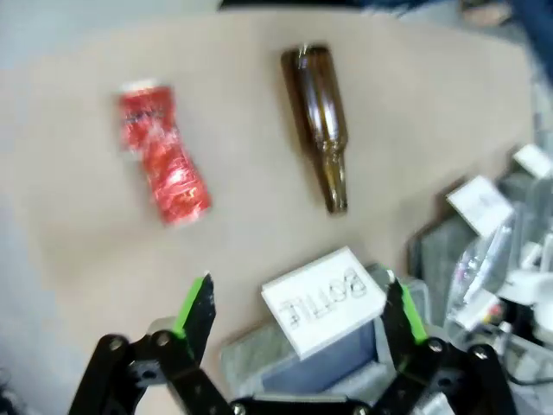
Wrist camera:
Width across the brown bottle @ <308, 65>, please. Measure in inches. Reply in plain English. In reality, the brown bottle @ <308, 65> is 2 inches wide.
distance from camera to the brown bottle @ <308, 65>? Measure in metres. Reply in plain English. The estimated depth of the brown bottle @ <308, 65> from the camera is 0.29 metres.
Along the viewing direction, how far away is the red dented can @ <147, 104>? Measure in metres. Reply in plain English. The red dented can @ <147, 104> has a depth from the camera of 0.23 metres.
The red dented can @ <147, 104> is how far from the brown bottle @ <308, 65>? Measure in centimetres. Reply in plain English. The distance of the brown bottle @ <308, 65> from the red dented can @ <147, 104> is about 16 centimetres.
